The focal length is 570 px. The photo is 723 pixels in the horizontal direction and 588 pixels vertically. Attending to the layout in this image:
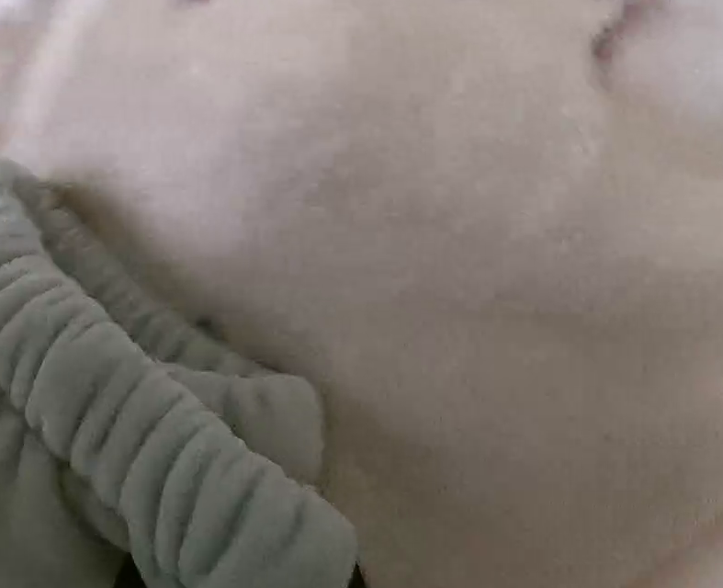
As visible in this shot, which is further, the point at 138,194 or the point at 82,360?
the point at 138,194

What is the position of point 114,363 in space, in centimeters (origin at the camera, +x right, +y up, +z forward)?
(-4.6, -1.2, 9.9)

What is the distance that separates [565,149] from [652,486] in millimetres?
76

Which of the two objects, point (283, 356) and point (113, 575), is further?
point (283, 356)

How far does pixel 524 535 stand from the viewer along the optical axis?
0.12 m

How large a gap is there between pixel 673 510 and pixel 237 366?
10.8 centimetres

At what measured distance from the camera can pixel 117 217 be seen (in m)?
0.15

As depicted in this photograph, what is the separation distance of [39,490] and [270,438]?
50 mm

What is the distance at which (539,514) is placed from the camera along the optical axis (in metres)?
0.12

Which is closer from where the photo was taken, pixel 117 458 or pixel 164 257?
pixel 117 458

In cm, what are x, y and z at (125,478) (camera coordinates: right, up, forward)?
(-4.2, -3.2, 9.0)

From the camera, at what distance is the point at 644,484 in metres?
0.11

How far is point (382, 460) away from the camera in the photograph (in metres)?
0.12

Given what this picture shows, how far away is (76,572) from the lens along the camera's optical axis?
0.09 m

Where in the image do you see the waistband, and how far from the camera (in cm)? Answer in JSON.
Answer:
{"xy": [143, 404], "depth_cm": 9.5}

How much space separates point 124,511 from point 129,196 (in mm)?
92

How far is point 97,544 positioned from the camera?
9.5 centimetres

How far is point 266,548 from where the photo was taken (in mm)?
84
